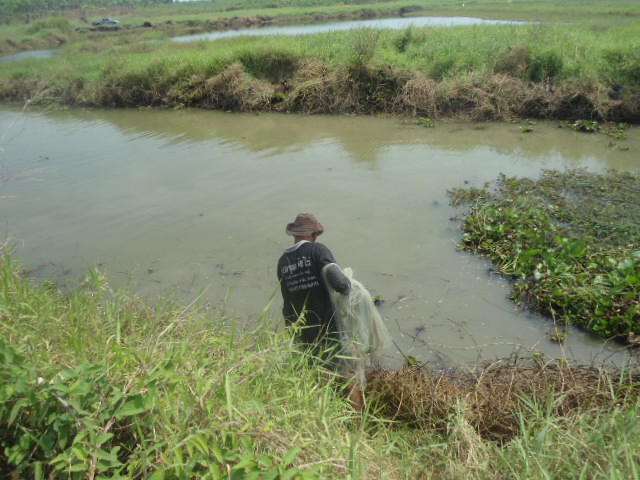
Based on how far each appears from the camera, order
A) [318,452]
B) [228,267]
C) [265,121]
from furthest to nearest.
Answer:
1. [265,121]
2. [228,267]
3. [318,452]

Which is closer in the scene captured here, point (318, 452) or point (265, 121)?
point (318, 452)

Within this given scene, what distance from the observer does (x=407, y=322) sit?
4699mm

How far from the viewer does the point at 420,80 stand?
11578mm

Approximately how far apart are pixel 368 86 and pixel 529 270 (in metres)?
8.43

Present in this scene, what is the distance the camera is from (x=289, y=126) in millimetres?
11914

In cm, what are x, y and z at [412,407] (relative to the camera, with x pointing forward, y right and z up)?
(334, 65, -119)

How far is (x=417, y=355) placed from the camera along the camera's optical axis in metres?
4.28

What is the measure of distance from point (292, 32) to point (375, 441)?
101ft

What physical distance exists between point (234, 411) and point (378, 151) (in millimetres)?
8154

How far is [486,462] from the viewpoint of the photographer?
2285 millimetres

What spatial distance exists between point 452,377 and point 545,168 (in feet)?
18.7

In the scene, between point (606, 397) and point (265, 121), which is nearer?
point (606, 397)

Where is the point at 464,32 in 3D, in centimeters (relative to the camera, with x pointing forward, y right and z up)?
(1462, 448, 644)

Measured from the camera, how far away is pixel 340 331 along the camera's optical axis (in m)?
3.29

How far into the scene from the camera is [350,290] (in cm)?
324

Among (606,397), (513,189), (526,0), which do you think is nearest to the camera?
(606,397)

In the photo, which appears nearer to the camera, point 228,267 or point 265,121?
point 228,267

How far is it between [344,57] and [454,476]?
39.3 feet

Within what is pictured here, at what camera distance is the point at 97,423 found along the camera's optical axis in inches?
72.7

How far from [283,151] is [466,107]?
449cm

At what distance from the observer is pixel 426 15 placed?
127 feet

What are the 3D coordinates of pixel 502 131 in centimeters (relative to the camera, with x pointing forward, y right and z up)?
(1008, 390, 232)
